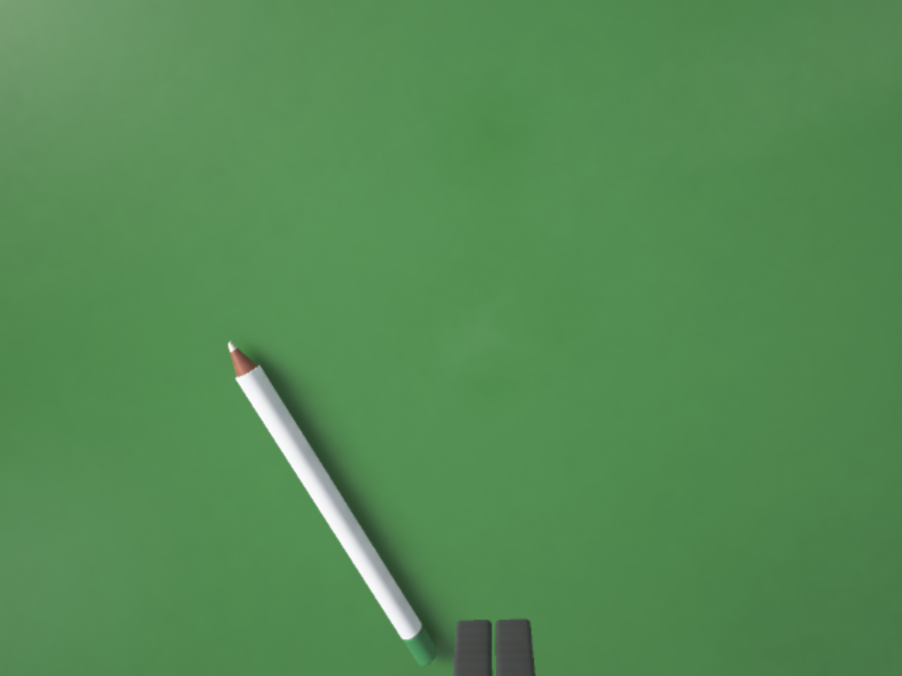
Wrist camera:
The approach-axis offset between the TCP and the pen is 6.8 cm.
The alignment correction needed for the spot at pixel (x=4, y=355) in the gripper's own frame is 14.8 cm left and 4.0 cm up.
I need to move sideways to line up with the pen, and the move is 5.0 cm left.
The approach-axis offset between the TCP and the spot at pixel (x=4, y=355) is 7.6 cm.
